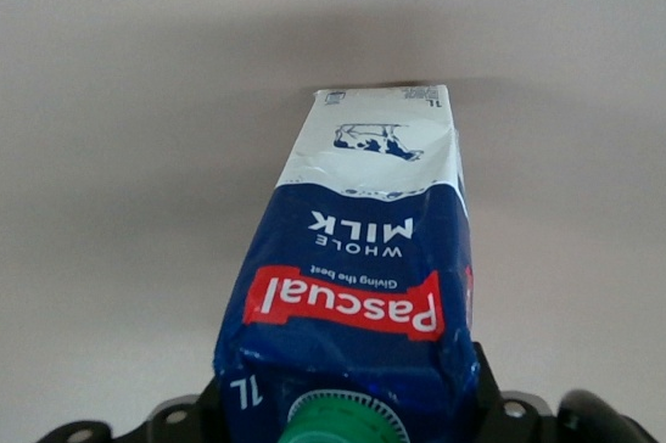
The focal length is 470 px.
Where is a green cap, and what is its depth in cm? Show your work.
Pixel: (343, 437)
Edge pixels: (281, 434), (406, 434)
Apparent size = 406 - 281 = 125 px
Actual size ≈ 2.9 cm
Depth = focal length · actual size / apparent size = 470 · 2.9 / 125 = 10.9 cm
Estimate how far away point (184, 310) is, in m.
0.41
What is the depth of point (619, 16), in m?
0.28
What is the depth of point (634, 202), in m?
0.34
